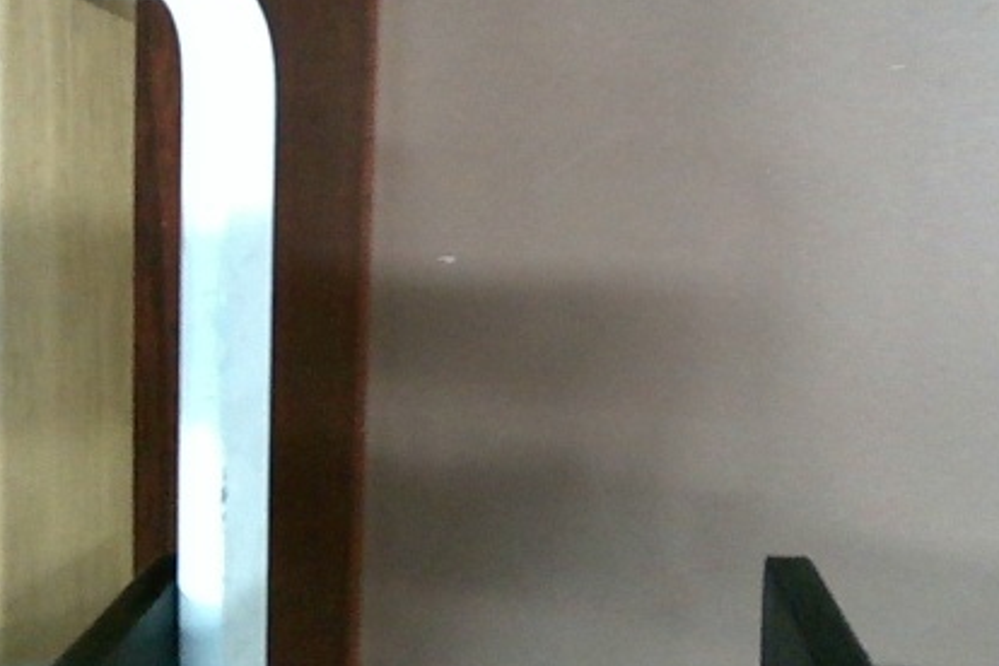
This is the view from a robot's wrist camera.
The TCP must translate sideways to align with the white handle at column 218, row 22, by 3.4 centimeters left.
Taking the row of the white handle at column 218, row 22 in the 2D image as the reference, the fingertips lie below it.
